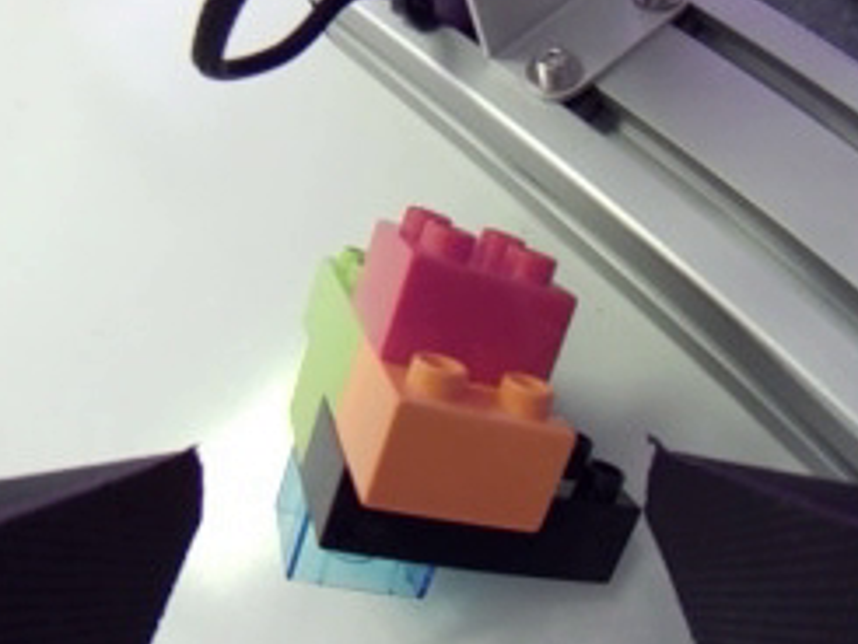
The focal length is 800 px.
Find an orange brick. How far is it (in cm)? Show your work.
Pixel: (460, 446)
Edges: (438, 516), (463, 367)
Size in the image = sqrt((463 - 438)^2 + (516 - 367)^2) = 151 px
Actual size ≈ 2.4 cm
Depth = focal length * actual size / size in the image = 800 * 2.4 / 151 = 12.7 cm
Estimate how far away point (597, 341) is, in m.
0.204
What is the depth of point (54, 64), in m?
0.340
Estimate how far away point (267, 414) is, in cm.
21.8
